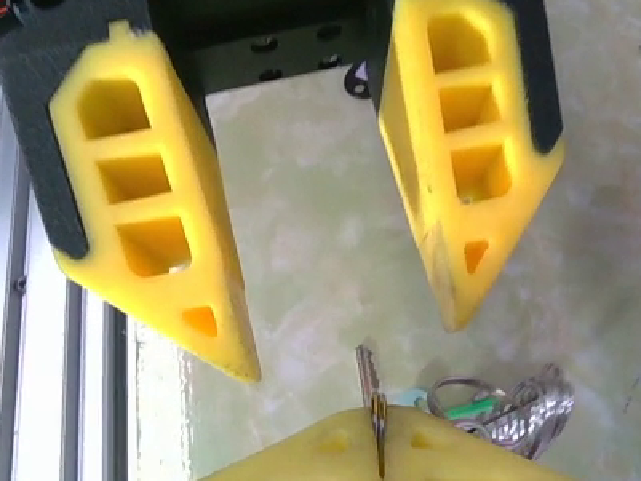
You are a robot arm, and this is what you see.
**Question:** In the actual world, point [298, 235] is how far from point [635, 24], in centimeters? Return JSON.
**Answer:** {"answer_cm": 22.9}

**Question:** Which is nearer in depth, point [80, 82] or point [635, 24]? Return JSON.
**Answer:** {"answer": "point [80, 82]"}

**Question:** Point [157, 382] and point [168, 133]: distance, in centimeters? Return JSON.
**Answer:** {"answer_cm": 21.4}

